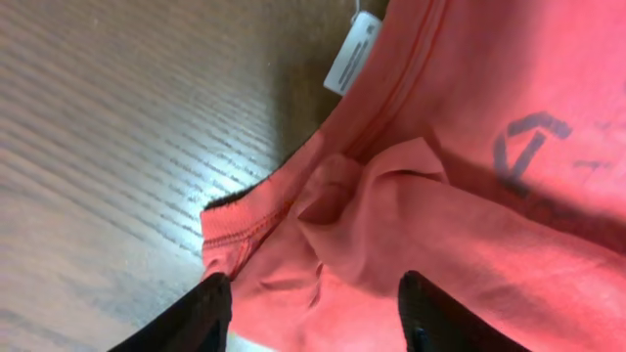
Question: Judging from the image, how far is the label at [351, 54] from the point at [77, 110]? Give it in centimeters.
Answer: about 11.7 centimetres

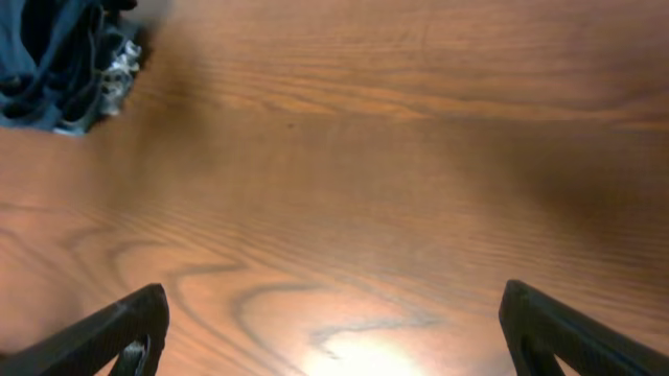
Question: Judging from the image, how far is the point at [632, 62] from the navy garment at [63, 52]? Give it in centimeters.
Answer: about 62.5 centimetres

